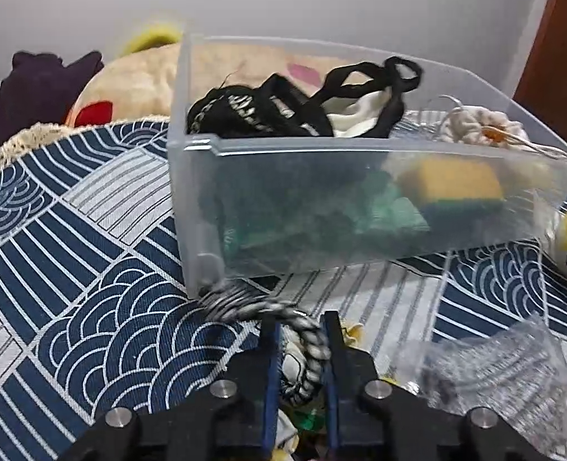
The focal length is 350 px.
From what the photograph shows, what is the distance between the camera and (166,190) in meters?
0.20

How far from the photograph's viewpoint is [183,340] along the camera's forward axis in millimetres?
133

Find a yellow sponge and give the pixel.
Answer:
(451,180)

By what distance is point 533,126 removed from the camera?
0.673 ft

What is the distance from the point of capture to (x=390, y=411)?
67mm

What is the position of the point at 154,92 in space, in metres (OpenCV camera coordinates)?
(-0.230, -0.244, 0.544)

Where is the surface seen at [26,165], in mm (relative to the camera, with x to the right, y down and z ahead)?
(-191, -48, 199)

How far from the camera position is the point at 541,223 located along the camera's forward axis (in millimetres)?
194

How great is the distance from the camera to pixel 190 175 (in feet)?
0.34

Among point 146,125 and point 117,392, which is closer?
point 117,392

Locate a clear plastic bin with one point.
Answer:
[347, 222]

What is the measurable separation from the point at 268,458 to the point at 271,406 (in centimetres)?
1.4

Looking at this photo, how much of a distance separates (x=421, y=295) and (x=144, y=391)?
134 mm

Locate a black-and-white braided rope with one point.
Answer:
(308,340)

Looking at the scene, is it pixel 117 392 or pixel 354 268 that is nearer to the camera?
pixel 117 392

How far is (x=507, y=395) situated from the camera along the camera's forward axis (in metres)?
0.10

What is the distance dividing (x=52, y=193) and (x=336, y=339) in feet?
0.65

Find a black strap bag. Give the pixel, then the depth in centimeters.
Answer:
[280, 105], 13.3 centimeters

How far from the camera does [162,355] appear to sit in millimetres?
127

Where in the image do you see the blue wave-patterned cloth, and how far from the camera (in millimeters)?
[79, 278], 147 millimeters

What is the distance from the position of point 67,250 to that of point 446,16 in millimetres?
2022

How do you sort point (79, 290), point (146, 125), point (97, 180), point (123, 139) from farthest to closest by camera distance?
point (146, 125)
point (123, 139)
point (97, 180)
point (79, 290)
